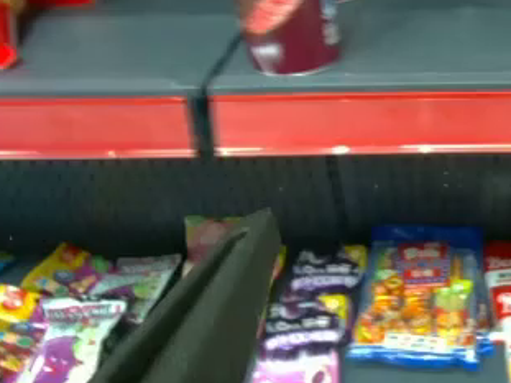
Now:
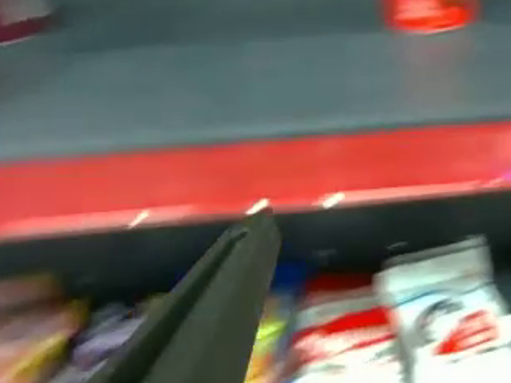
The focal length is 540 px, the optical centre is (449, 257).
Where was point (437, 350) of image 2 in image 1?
out of view
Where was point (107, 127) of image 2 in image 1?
[482, 70]
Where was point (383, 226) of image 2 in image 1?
out of view
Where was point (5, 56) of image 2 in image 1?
[346, 11]
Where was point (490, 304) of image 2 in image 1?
out of view
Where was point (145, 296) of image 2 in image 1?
[341, 247]
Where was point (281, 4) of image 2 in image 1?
out of view
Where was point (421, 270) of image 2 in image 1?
out of view
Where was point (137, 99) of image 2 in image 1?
[490, 50]
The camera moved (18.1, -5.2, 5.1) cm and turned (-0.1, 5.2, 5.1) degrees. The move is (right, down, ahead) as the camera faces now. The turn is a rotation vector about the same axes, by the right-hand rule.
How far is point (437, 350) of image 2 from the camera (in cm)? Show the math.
In image 1: out of view, so can't triangulate
Estimated depth ≈ 64.8 cm
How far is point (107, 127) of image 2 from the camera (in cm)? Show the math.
In image 1: (482, 70)
Lens distortion: small
With the camera's turn undone = (482, 70) rotated by (0.1, -5.2, -5.1) degrees = (416, 69)
Disparity in x = 416 - 107 = 309 px
Pixels from centre = 416 - 449 = -33 px
Depth = (focal length × move right - pixels from centre × move ahead) / disparity = (540 × 18.1 - (-33) × 5.1) / 309 = (9774 - (-168.3)) / 309 = 9942.3 / 309 = 32.2 cm
